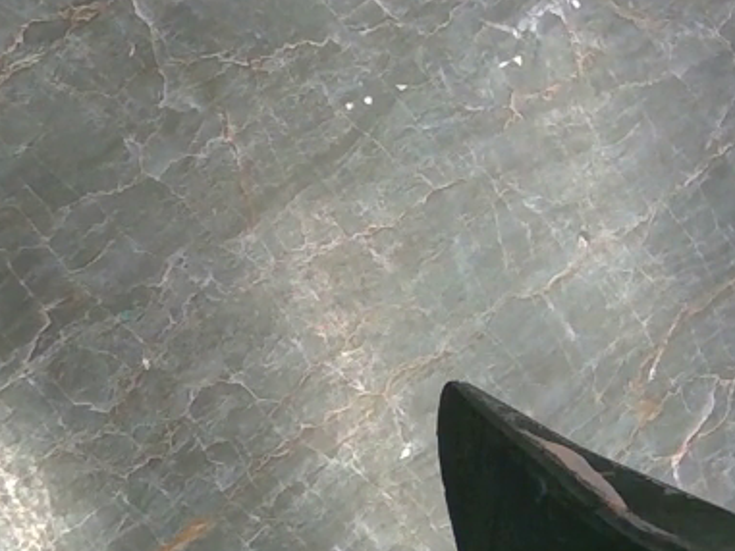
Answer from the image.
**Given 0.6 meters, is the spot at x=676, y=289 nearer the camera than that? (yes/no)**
Yes.

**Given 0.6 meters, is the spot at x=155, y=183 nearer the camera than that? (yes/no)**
Yes.

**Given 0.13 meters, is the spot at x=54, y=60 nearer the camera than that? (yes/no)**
No.

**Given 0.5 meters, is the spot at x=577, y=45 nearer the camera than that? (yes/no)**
Yes.

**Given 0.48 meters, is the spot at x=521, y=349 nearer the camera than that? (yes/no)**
Yes.

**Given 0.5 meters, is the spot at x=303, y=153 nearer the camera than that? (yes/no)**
Yes.

